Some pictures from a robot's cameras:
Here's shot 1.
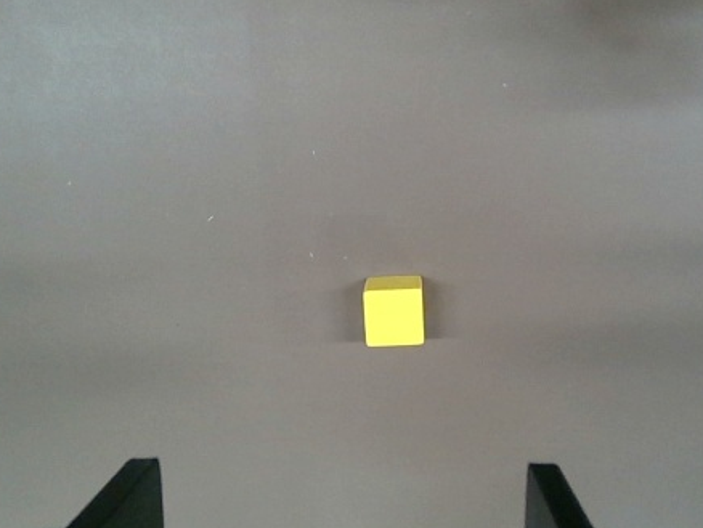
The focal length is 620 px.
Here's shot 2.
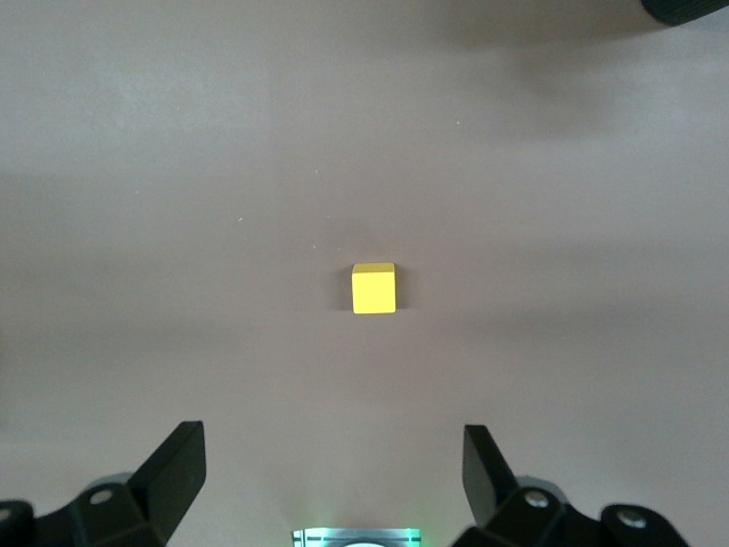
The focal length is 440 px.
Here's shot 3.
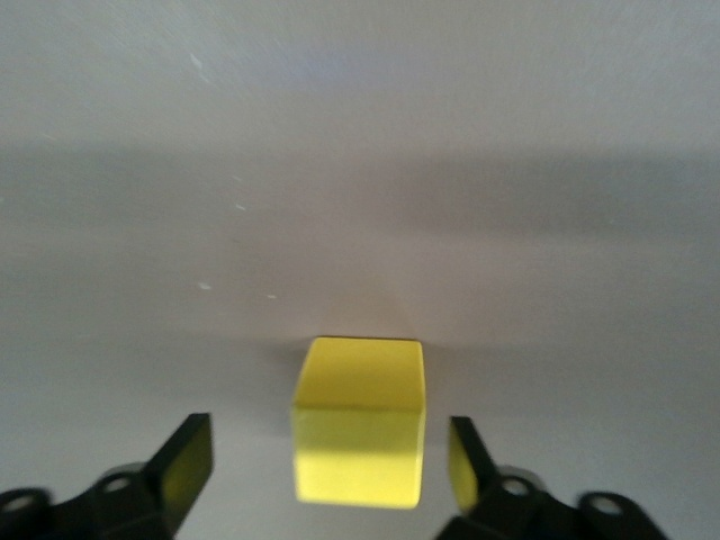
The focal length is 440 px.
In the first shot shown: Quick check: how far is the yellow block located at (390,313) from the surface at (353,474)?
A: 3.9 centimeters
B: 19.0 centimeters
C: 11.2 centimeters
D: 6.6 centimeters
B
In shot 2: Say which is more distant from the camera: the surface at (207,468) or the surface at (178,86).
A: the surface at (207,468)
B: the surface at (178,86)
A
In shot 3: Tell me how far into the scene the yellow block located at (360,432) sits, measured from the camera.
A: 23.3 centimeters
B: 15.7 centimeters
B
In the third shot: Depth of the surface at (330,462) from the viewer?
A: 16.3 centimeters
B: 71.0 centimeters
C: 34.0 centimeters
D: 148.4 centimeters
A
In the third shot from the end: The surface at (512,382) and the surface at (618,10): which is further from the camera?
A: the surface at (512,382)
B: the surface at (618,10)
A
